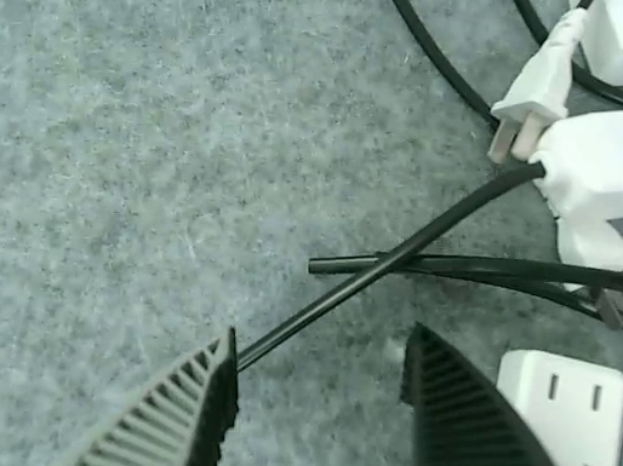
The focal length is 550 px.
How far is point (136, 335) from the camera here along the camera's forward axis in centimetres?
17.0

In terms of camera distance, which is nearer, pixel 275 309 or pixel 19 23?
pixel 275 309

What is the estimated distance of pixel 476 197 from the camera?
168mm

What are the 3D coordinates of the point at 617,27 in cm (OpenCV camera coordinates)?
(10.0, -6.7, 18.4)

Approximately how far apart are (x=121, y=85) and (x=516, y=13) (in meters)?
0.147

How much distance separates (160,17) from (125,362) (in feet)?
0.404

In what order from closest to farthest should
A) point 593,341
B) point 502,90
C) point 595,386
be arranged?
point 595,386
point 593,341
point 502,90

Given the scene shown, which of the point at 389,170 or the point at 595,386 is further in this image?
the point at 389,170

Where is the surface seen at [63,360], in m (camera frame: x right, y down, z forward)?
(-0.077, 0.039, 0.167)

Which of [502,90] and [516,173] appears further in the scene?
[502,90]

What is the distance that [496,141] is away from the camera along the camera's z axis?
189 millimetres

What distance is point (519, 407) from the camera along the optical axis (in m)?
0.153

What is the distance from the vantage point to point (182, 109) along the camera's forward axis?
0.192 meters

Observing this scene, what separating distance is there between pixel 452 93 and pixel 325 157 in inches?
2.06

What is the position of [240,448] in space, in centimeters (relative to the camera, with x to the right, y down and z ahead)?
(-2.1, 6.5, 16.4)

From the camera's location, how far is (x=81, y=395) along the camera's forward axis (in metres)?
0.165

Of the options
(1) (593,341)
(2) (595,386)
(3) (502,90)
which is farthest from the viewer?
(3) (502,90)

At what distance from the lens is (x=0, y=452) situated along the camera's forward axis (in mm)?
159

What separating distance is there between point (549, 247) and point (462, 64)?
0.072 metres

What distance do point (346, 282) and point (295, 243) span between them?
0.023 metres

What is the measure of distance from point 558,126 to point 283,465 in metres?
0.131

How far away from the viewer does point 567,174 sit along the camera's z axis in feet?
0.550

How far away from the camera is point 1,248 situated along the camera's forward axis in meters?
0.175
